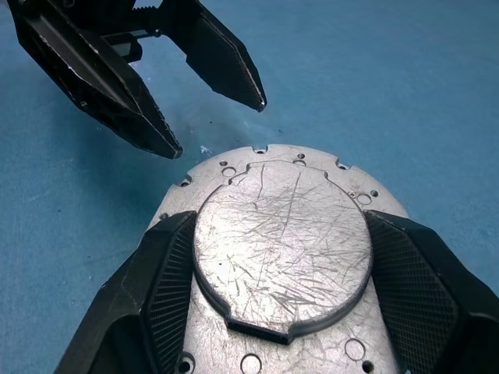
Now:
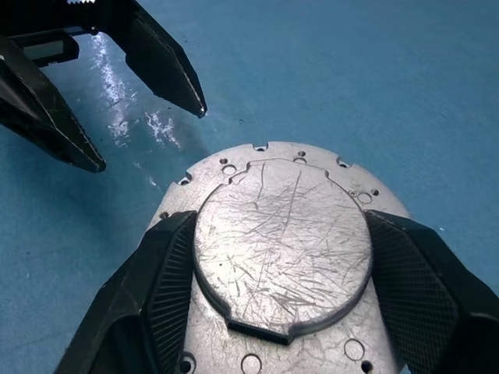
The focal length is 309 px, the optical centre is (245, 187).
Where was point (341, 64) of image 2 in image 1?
[371, 76]
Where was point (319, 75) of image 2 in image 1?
[351, 88]
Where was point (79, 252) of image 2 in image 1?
hidden
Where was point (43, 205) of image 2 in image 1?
[100, 212]
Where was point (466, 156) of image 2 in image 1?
out of view
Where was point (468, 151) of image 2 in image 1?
out of view
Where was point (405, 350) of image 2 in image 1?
on the gripper
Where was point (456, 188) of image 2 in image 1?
out of view
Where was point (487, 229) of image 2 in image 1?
out of view
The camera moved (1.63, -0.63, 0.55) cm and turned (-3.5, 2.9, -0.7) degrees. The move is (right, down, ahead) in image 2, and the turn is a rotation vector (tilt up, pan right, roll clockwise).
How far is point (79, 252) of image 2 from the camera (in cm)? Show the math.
In image 1: hidden, so can't triangulate
Estimated depth ≈ 13.9 cm
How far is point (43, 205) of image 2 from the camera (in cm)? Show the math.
In image 1: (100, 212)
Lens distortion: small
With the camera's turn undone = (100, 212) rotated by (3.5, -2.9, 0.7) degrees = (81, 192)
Disparity in x = 81 - 43 = 38 px
Pixels from centre = 81 - 245 = -164 px
Depth = (focal length × move right - pixels from centre × move ahead) / disparity = (309 × 1.63 - (-164) × 0.55) / 38 = (503.67 - (-90.2)) / 38 = 593.87 / 38 = 15.6 cm
